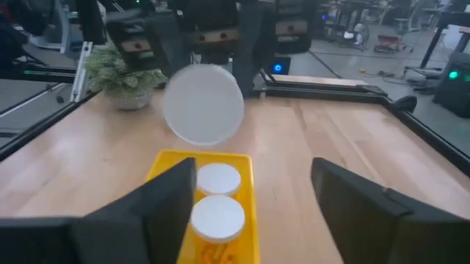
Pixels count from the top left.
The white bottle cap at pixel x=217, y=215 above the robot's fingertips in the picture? No.
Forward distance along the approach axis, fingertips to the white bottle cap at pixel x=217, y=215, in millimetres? Around 65mm.
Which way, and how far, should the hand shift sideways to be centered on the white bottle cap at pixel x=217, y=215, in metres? Left by 0.024m.
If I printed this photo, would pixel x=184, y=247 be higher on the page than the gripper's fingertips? No.
